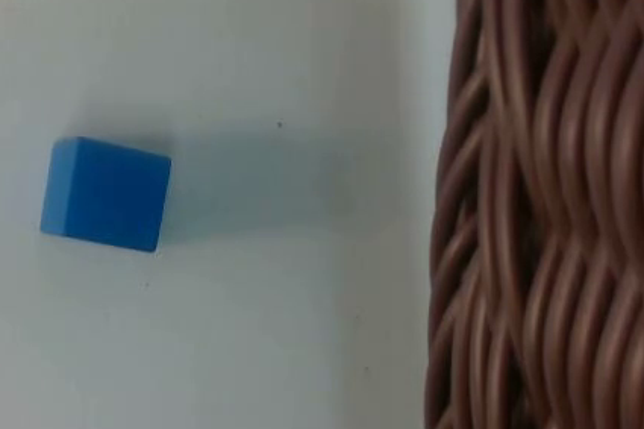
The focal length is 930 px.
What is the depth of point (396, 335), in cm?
33.9
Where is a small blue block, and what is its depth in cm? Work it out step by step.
Position in the image: (105, 194)
Endpoints: (46, 182), (164, 203)
Span in the image = sqrt((164 - 46)**2 + (203 - 182)**2) = 120 px
Real span ~ 3.7 cm
Depth = focal length * real span / span in the image = 930 * 3.7 / 120 = 28.7 cm
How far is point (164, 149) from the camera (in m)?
0.304
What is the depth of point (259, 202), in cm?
31.7
